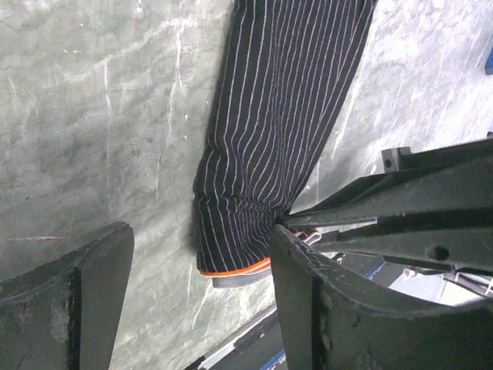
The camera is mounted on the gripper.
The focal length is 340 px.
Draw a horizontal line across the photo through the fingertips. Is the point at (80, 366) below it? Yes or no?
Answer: Yes
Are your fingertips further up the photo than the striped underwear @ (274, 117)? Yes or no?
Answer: No
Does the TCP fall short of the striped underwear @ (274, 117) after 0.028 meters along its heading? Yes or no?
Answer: Yes
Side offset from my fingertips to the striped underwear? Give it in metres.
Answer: Right 0.038 meters
